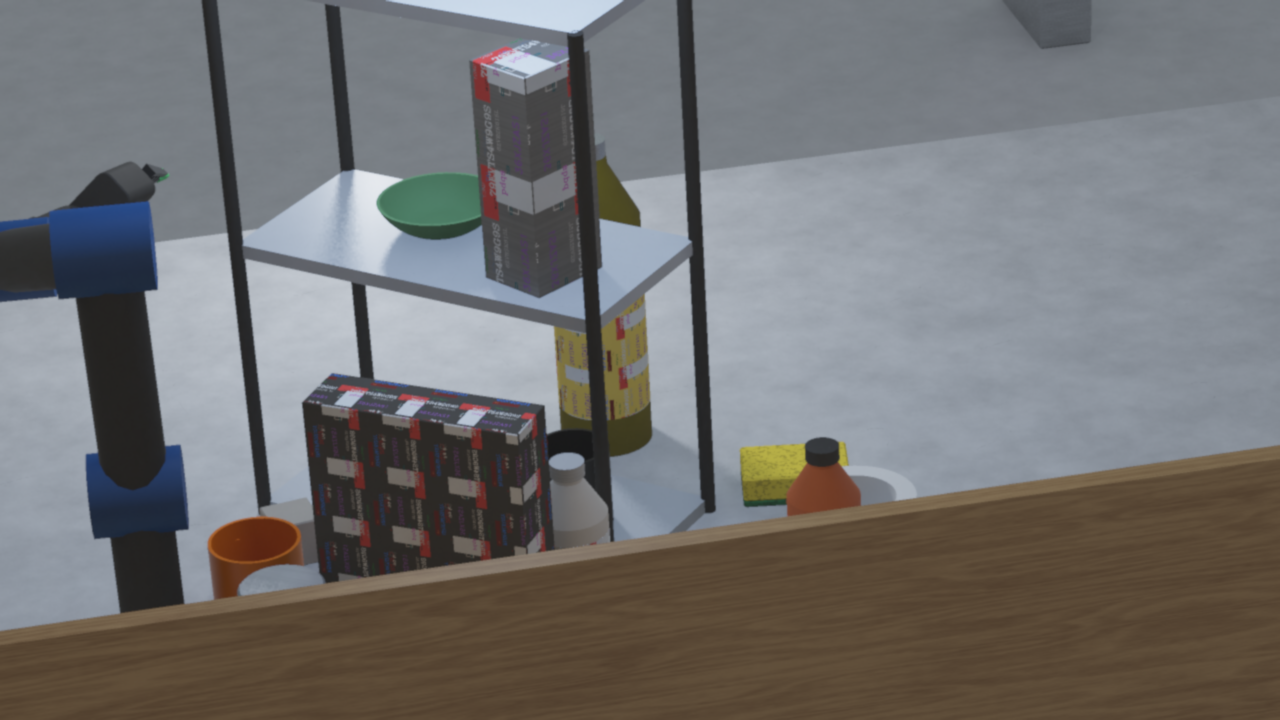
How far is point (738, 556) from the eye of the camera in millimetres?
2703

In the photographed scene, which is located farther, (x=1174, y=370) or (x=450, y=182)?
(x=1174, y=370)

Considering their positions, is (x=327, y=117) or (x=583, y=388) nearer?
(x=583, y=388)

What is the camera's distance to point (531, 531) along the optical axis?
10.034 feet

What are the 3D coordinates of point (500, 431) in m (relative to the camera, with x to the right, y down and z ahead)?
(-0.113, 0.058, 3.010)

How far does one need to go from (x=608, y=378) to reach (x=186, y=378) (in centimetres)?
48.2

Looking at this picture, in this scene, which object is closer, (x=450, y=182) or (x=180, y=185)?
(x=450, y=182)

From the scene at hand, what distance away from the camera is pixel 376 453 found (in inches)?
120.78

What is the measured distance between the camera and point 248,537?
3247 mm

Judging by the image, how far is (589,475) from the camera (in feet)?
10.970

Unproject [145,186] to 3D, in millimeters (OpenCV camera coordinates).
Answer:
(-460, -162, 3461)

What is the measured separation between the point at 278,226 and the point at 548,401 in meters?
0.393

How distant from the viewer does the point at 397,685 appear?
2694 millimetres

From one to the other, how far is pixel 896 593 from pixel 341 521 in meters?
0.575

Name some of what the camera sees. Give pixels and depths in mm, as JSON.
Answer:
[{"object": "bowl", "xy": [433, 205], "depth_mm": 3382}]

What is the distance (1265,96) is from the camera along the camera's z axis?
5876 millimetres

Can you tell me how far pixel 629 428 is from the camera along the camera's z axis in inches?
138.87

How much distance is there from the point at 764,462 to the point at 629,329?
0.180 meters
